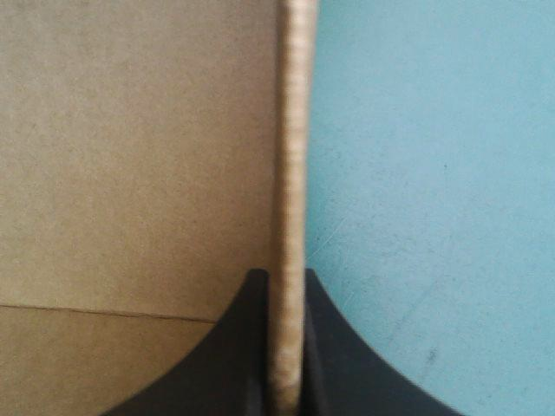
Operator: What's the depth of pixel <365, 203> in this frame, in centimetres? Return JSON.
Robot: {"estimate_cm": 34.8}
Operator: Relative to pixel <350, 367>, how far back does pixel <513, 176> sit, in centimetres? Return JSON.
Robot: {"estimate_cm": 27.1}
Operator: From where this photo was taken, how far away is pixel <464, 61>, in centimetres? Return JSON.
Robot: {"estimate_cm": 36.6}
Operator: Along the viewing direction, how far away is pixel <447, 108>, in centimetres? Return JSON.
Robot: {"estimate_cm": 35.9}
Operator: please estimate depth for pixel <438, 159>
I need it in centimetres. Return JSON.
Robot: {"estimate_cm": 35.1}
